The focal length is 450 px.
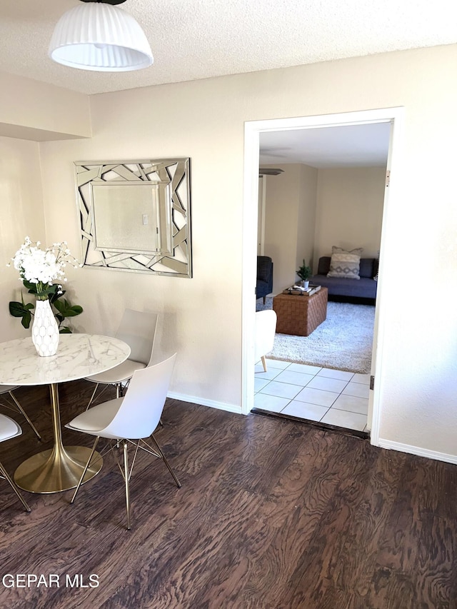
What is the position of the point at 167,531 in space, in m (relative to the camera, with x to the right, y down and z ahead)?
(-0.30, 1.12, 2.21)

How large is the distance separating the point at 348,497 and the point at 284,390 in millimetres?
1449

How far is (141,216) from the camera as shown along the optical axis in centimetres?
352

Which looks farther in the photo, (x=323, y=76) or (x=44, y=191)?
(x=44, y=191)

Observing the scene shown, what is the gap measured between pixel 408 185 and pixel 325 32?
0.95 meters

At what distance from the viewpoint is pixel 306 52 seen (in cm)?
254

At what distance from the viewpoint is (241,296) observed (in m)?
3.27

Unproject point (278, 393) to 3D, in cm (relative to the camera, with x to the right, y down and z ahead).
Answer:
(43, 76, 380)

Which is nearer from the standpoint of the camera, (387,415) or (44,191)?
(387,415)

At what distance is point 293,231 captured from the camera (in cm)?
767

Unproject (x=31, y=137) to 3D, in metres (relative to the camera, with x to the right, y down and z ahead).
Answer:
(-1.63, -1.38, 3.70)

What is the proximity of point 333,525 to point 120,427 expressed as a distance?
3.85ft

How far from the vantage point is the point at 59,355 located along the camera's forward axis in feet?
8.56

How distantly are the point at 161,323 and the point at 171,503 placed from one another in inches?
61.8

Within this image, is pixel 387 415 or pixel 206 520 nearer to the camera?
pixel 206 520

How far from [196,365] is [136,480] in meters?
1.14

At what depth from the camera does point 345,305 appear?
24.4 feet

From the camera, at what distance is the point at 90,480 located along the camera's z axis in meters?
2.61

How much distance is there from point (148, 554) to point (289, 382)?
2.23 meters

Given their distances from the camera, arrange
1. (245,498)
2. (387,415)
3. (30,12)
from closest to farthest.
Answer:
(30,12) < (245,498) < (387,415)

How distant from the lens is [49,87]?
3322mm

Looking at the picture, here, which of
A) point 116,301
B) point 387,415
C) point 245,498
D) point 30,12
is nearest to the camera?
point 30,12

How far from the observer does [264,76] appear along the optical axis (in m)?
2.90
